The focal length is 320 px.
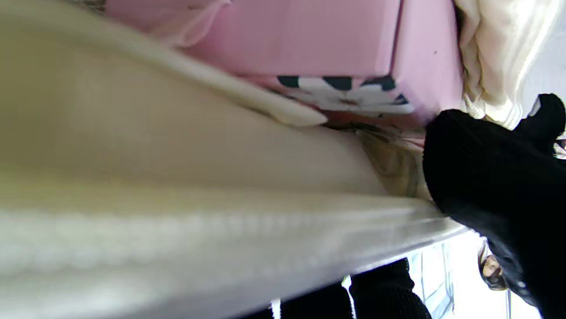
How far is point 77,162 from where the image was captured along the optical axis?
0.161ft

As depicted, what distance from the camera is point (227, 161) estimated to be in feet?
0.22

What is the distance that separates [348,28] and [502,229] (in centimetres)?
5.2

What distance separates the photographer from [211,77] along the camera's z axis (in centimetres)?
7.0

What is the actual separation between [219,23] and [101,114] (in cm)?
3.7

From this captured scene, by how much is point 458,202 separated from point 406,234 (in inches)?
0.66

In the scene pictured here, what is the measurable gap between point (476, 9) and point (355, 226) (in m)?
0.08

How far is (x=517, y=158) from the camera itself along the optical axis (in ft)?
0.23

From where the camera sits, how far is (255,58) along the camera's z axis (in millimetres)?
74

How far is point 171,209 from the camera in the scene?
50 mm

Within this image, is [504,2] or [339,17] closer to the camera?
[339,17]

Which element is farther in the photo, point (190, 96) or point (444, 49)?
point (444, 49)

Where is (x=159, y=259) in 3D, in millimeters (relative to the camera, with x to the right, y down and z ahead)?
(-19, 15, 48)

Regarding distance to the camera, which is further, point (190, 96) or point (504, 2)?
point (504, 2)

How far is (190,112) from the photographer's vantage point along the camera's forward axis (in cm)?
6.5

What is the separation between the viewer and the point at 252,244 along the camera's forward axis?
0.190 feet

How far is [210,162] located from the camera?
0.06m

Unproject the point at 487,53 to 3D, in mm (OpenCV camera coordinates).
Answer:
(71, -37, 112)

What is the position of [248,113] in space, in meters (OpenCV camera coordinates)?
(-0.008, -0.011, 0.075)

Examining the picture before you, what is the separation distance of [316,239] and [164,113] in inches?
1.54

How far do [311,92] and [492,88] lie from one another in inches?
3.57
